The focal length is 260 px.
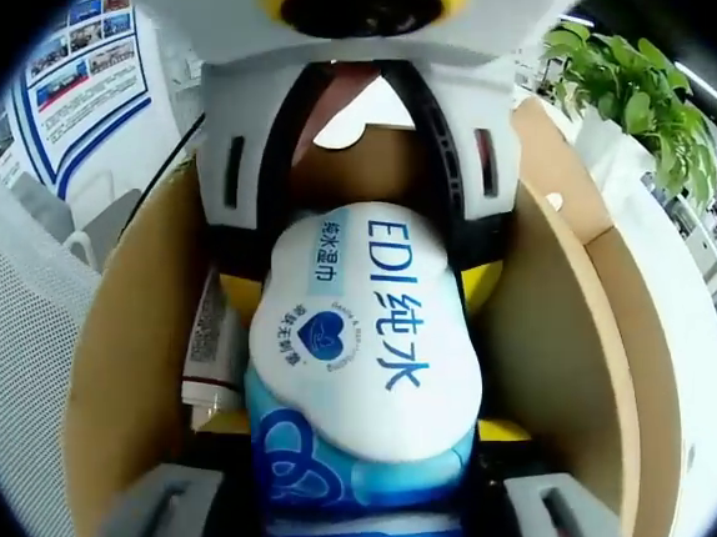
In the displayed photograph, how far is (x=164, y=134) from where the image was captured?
4.593ft

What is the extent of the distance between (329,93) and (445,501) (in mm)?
144

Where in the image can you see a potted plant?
(632, 93)

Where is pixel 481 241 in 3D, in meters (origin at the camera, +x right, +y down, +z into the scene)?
(0.048, -0.011, 0.095)

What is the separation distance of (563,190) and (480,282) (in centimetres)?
10.9

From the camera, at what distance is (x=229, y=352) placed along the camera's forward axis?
105 mm

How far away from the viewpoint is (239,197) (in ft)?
0.277

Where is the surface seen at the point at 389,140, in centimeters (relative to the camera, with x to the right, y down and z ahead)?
(1.4, -6.0, 11.3)

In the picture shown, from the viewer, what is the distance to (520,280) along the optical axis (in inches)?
3.46

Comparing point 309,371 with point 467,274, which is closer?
point 309,371

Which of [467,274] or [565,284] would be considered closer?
[565,284]

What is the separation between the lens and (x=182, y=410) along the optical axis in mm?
96

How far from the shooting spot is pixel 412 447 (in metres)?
0.056

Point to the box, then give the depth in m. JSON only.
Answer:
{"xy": [563, 344], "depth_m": 0.062}

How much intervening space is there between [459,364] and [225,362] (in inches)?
3.80

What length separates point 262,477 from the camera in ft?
0.186

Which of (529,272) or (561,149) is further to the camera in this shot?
(561,149)

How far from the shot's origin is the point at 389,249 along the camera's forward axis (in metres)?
0.100

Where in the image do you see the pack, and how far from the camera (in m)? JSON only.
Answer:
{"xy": [364, 344], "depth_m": 0.075}

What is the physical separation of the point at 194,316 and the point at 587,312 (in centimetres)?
16.5
